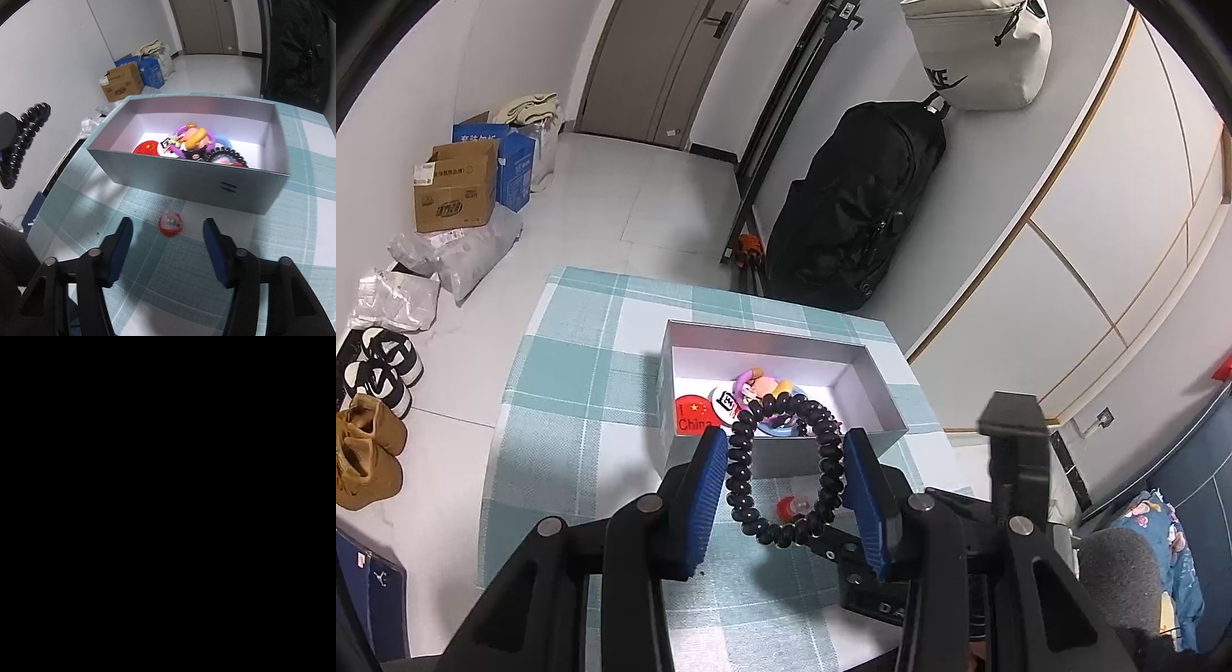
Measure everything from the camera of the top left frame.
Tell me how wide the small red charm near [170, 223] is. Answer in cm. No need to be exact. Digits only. 2
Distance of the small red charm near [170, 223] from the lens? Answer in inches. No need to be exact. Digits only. 5
